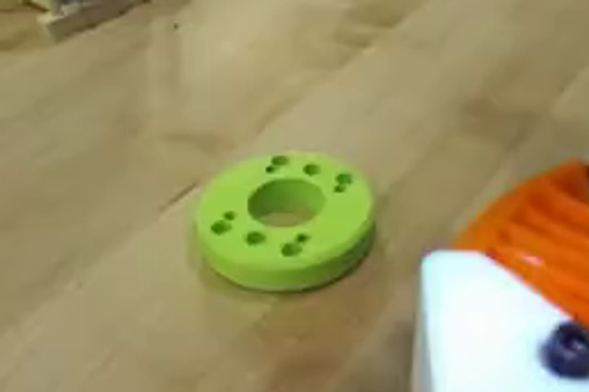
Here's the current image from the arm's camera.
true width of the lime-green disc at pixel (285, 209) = 86 millimetres
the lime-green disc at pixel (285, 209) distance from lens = 435 millimetres
